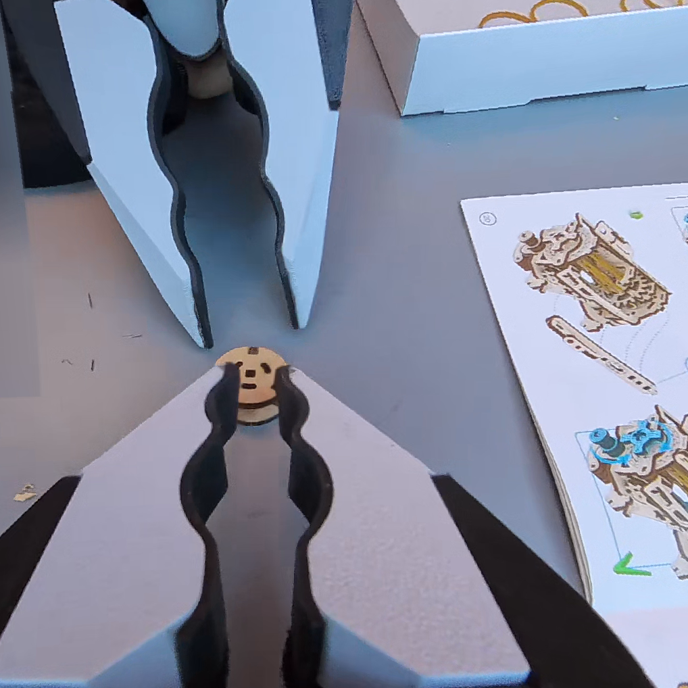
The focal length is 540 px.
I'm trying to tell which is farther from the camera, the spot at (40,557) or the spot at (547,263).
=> the spot at (547,263)
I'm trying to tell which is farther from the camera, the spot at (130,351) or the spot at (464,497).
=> the spot at (130,351)
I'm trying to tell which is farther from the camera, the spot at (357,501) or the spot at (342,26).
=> the spot at (342,26)
